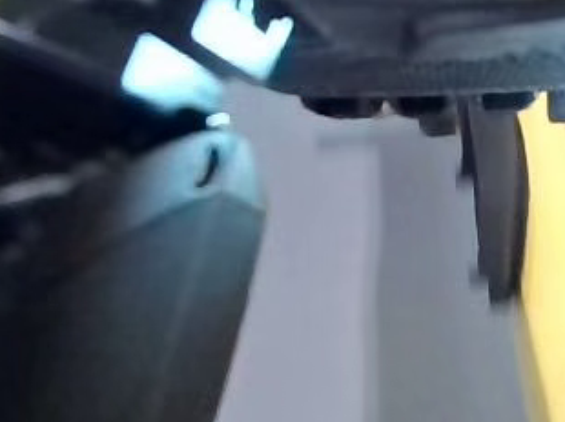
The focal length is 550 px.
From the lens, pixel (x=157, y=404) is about 2.9 inches away.
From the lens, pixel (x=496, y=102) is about 3.6 inches away.
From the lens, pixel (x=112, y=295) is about 2.5 inches away.
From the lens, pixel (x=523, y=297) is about 18.5 inches away.
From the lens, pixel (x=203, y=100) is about 2.9 inches away.
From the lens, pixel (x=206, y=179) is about 2.9 inches away.
